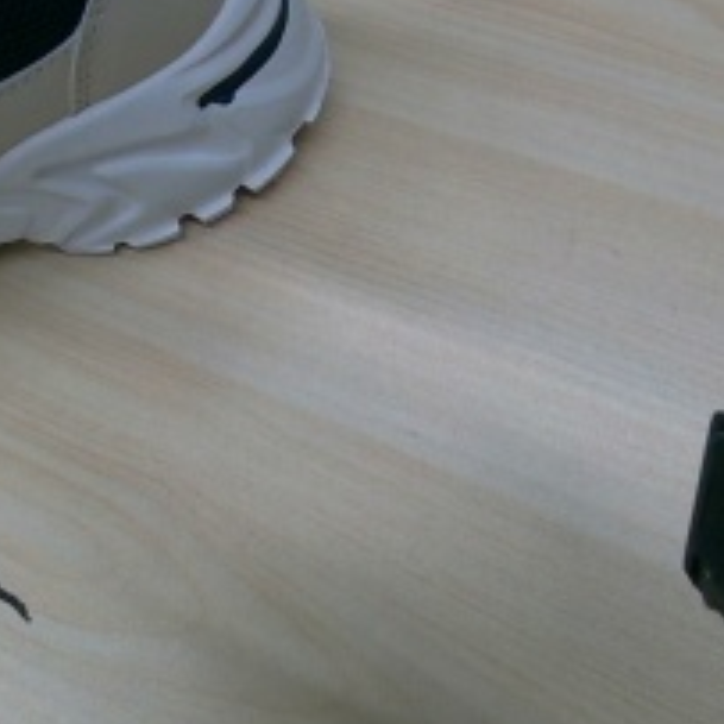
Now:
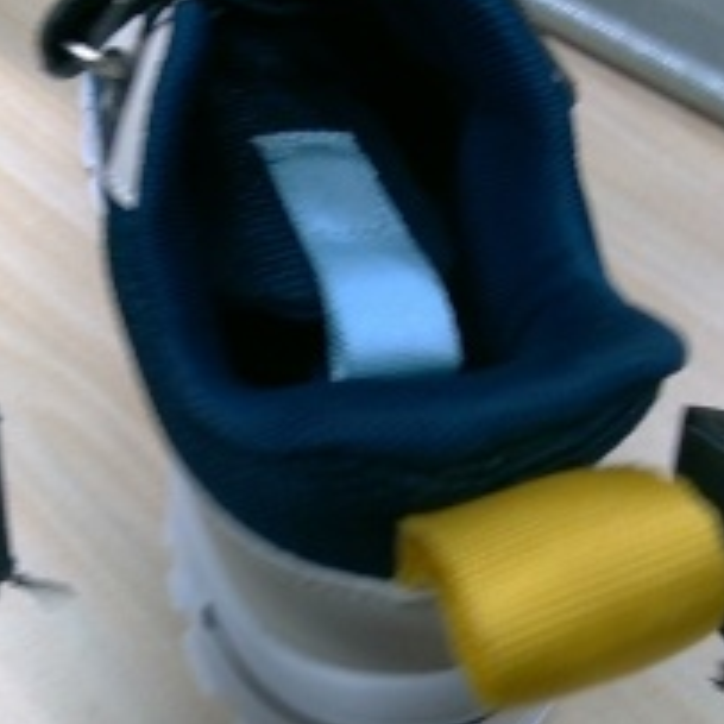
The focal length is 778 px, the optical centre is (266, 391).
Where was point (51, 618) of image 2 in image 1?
out of view
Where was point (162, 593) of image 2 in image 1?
out of view
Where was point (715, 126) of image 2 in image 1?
out of view
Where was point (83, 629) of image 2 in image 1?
out of view
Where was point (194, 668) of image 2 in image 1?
out of view
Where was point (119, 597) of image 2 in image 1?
out of view
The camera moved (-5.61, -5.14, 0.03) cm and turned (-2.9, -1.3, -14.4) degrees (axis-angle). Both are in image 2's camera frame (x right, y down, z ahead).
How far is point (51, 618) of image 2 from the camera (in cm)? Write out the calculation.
In image 1: out of view, so can't triangulate
Depth by eye ≈ 16.8 cm
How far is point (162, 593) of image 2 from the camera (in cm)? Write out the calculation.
In image 1: out of view, so can't triangulate
Depth by eye ≈ 16.9 cm
